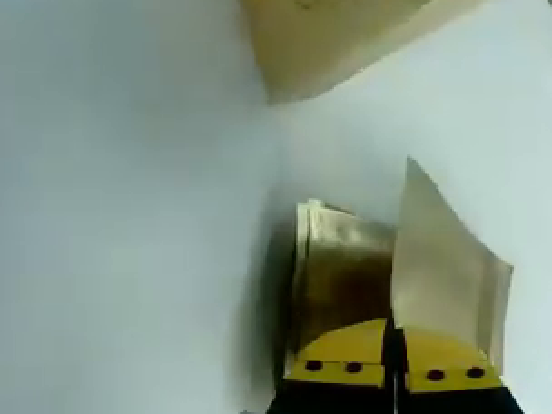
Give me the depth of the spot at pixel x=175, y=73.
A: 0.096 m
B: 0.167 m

B: 0.167 m

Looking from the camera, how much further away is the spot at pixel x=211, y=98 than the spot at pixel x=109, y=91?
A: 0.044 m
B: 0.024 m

B: 0.024 m

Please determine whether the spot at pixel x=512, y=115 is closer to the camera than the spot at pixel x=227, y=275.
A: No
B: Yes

A: No

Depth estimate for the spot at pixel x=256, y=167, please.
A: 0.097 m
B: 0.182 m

B: 0.182 m

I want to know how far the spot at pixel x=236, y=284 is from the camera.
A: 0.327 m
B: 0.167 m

B: 0.167 m

